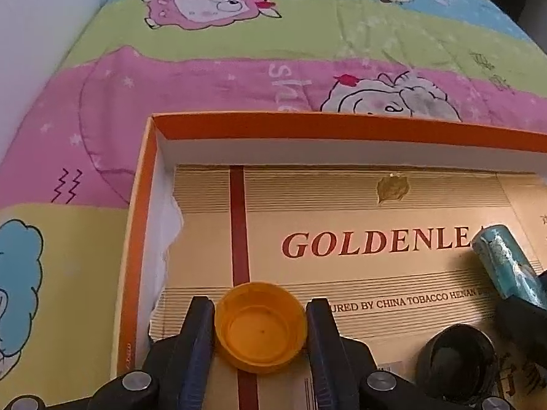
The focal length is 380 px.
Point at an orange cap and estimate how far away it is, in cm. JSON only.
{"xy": [261, 335], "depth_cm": 11.9}
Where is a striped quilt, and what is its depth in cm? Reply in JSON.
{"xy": [270, 42], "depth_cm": 25.9}
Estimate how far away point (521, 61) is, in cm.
30.5
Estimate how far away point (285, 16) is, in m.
0.290
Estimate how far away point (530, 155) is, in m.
0.181
